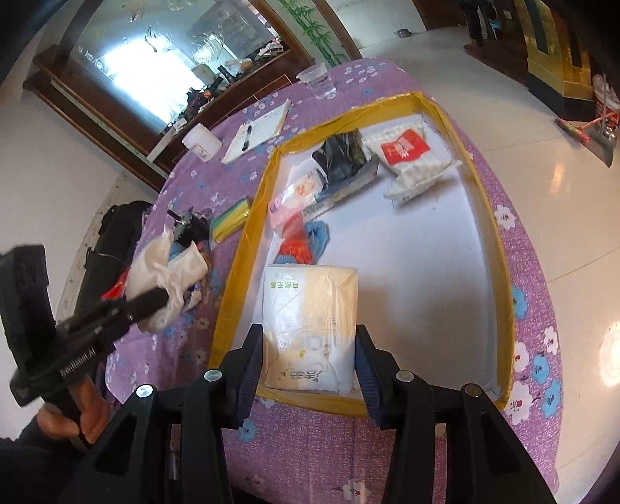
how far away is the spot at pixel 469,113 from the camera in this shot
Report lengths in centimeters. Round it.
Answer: 108 cm
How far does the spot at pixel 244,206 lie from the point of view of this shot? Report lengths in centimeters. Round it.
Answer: 34 cm
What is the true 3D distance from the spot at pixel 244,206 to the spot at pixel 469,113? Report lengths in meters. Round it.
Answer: 1.73 m
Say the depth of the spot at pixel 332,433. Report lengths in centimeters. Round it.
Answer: 15 cm
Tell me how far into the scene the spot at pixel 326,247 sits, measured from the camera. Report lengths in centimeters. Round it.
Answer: 23 cm
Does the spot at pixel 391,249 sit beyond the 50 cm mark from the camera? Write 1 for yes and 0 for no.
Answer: 0
